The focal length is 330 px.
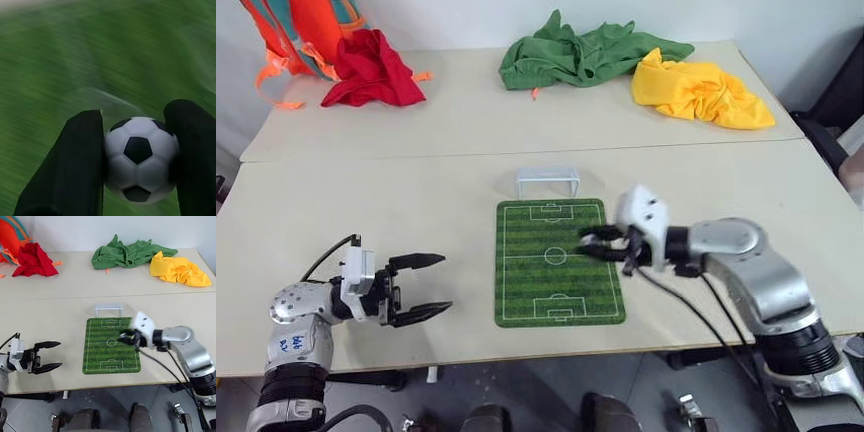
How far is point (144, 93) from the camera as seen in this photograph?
8.06 inches

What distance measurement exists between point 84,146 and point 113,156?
1.3 cm

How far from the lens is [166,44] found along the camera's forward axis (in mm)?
228

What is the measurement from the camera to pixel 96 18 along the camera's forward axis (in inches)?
9.37

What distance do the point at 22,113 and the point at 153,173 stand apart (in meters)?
0.126

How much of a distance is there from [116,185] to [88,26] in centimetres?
16.9

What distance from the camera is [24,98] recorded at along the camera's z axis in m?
0.197

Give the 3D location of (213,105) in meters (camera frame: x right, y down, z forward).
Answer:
(0.066, -0.002, 0.202)

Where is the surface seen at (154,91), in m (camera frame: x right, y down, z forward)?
(0.030, -0.011, 0.206)

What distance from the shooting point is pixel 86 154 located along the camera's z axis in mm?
71

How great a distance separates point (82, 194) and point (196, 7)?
223mm

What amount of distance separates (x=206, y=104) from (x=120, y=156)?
0.134m

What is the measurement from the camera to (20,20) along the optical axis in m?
0.233

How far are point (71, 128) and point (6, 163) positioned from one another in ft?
0.351

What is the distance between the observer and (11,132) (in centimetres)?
18.5

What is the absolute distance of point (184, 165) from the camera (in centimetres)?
8.1

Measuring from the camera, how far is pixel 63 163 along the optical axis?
68 mm

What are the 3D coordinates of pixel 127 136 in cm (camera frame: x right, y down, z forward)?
(0.5, 0.7, 8.5)
